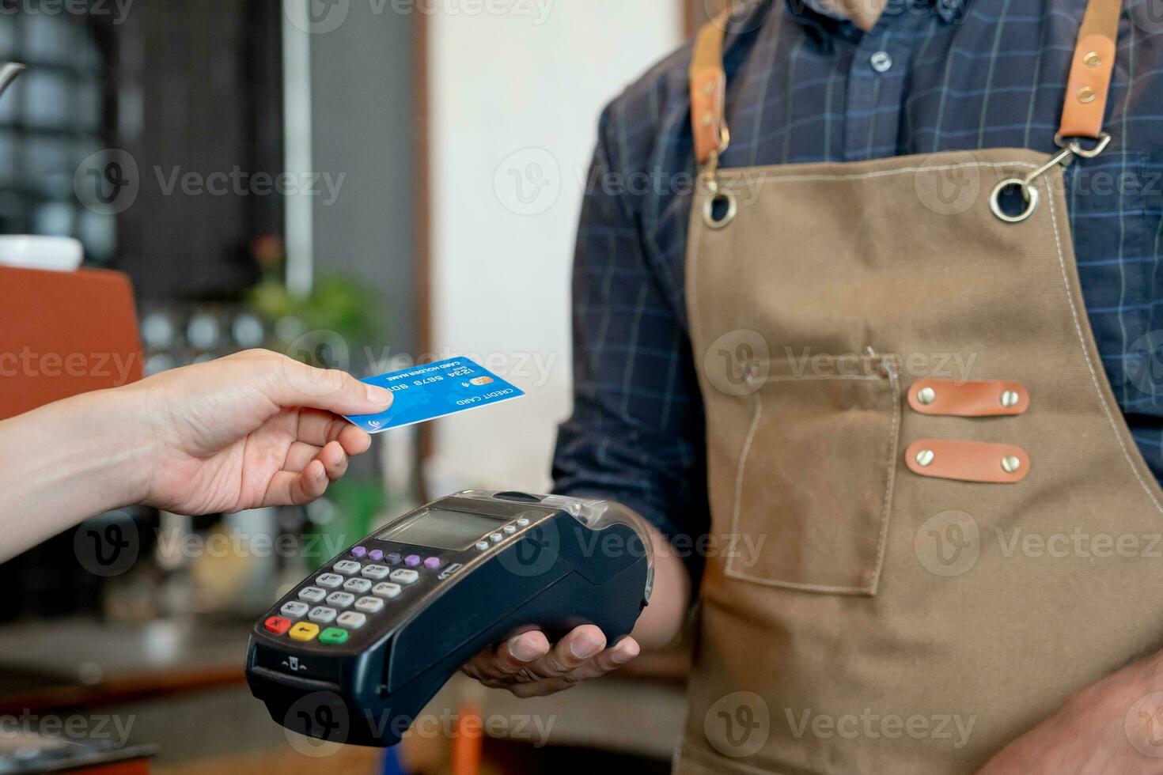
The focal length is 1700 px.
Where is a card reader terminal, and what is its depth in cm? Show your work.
Location: (442, 606)
Edges: (250, 686), (645, 522)
Size in pixels = sqrt((645 - 250)^2 + (686 - 522)^2) = 428 px
True size ≈ 16.3 cm
Depth = focal length * true size / size in pixels = 1700 * 16.3 / 428 = 64.7 cm
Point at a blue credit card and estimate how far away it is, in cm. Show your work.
Location: (435, 393)
Edges: (346, 418), (521, 391)
Size in pixels = sqrt((521 - 346)^2 + (418 - 391)^2) = 177 px
True size ≈ 7.4 cm
Depth = focal length * true size / size in pixels = 1700 * 7.4 / 177 = 71.1 cm
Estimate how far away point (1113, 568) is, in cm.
72.4
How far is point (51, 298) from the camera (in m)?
0.76
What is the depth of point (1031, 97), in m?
0.76
